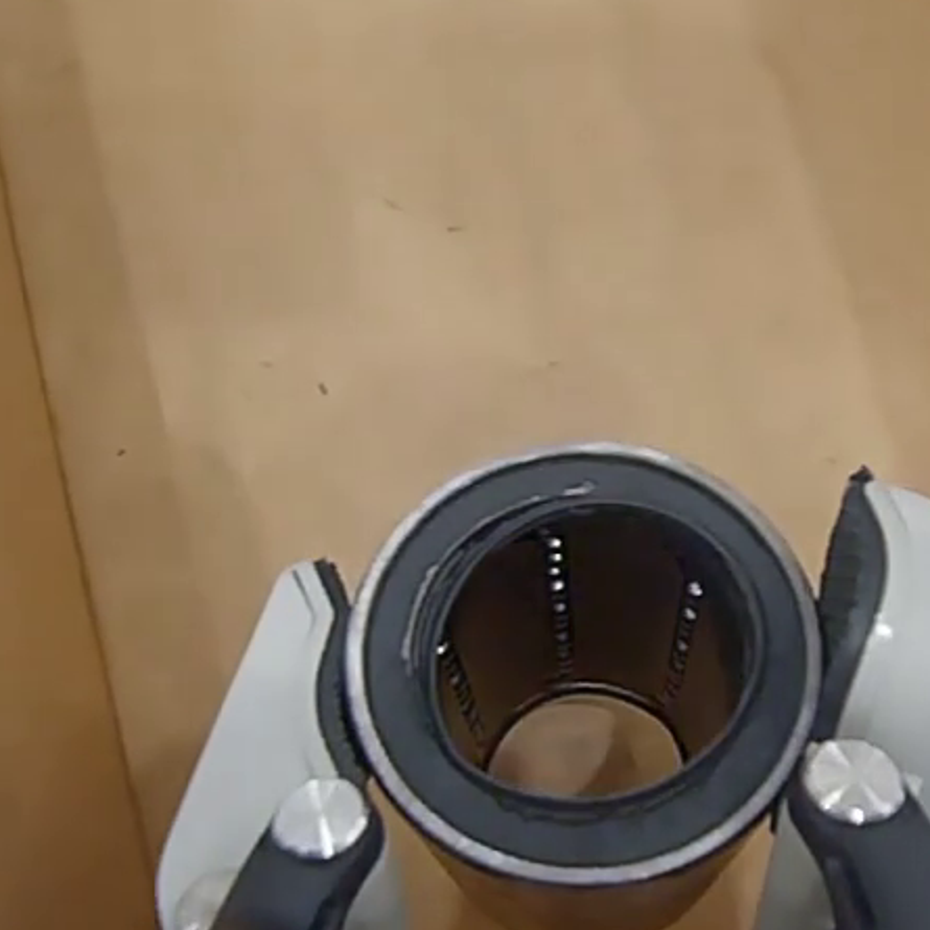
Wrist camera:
* **gripper opening for the short black cylindrical bearing:** 4.8 centimetres
* **the short black cylindrical bearing camera range:** 9.8 centimetres
